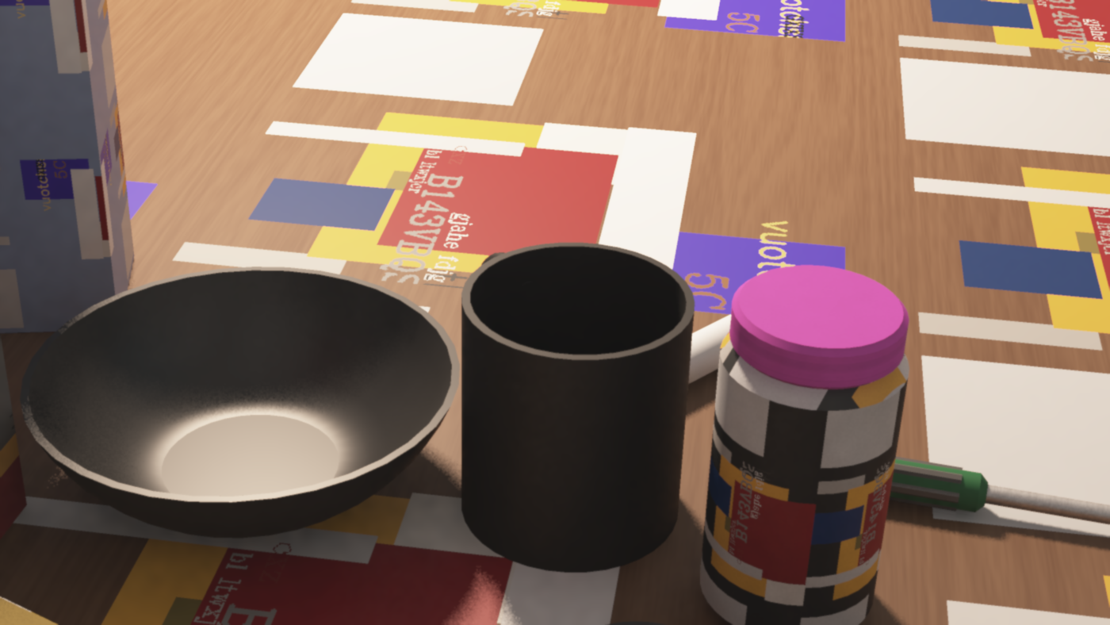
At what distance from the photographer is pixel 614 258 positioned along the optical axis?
2.117 feet

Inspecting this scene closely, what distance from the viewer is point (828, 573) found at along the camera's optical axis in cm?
57.2

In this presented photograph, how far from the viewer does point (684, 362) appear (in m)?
0.607

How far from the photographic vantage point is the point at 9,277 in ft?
2.418

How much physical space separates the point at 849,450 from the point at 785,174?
14.97 inches

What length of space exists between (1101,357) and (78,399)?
43.1 cm

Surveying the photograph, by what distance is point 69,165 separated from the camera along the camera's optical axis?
0.714m

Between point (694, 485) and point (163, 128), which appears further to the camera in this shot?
point (163, 128)

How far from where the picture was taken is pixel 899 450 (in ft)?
2.279

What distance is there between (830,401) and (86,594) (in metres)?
0.266

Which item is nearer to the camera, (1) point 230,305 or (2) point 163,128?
(1) point 230,305

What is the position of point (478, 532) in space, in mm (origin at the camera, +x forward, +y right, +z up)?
(636, -28, -80)

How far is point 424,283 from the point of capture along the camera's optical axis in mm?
799

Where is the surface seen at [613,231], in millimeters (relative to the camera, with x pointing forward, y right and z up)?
(848, 28, 39)

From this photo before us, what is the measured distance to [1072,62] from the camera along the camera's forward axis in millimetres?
1053

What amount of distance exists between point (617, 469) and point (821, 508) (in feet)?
0.260

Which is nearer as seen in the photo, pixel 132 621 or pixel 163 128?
pixel 132 621
